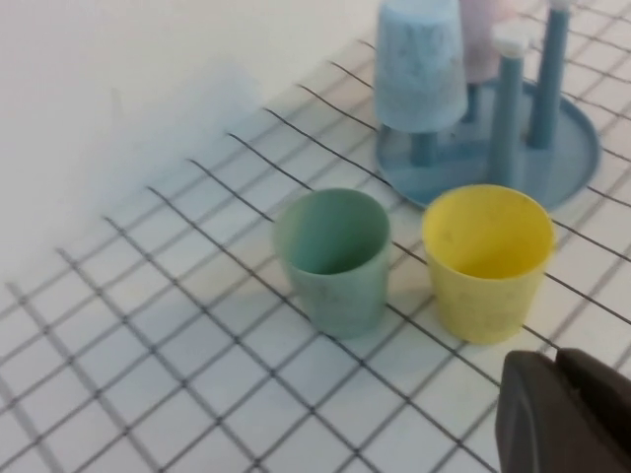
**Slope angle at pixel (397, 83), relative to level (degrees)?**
80

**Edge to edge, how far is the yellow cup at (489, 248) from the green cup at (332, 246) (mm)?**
21

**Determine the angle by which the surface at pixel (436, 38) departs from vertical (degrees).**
13

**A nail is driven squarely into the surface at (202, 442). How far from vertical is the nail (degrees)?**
0

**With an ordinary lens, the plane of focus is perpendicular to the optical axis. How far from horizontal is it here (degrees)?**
44

